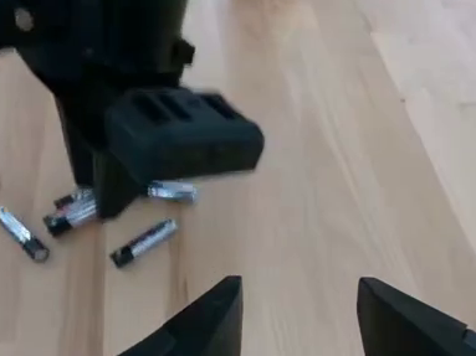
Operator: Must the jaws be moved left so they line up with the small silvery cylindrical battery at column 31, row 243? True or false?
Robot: True.
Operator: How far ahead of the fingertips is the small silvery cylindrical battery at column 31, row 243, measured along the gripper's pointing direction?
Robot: 0.119 metres.
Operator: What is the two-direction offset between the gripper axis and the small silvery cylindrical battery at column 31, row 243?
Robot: Left: 0.148 metres; down: 0.041 metres.
